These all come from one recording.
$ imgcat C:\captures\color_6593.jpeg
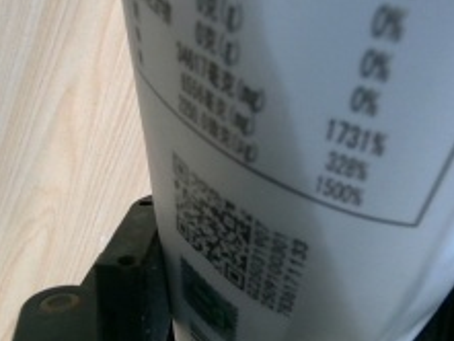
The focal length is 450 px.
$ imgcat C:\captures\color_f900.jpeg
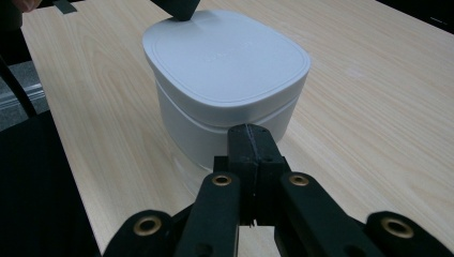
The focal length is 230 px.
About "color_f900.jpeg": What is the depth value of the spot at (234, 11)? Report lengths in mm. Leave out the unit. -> 401
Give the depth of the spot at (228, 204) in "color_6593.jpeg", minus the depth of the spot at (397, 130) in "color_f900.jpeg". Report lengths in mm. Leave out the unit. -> -190
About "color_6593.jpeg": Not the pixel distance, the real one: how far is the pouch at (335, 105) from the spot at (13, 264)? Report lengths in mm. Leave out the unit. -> 250
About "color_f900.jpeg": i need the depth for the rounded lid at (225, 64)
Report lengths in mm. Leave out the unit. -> 112
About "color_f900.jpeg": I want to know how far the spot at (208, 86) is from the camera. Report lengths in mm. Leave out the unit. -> 102
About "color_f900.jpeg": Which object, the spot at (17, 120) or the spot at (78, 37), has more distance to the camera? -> spot at (17, 120)
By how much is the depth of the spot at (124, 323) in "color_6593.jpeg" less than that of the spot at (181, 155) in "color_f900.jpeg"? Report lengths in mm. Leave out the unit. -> 139
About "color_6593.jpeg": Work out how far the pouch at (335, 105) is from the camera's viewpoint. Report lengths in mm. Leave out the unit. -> 47
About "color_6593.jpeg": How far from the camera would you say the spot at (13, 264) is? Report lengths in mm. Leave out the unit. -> 251
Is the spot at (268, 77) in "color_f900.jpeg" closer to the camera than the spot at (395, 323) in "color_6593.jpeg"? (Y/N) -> N.
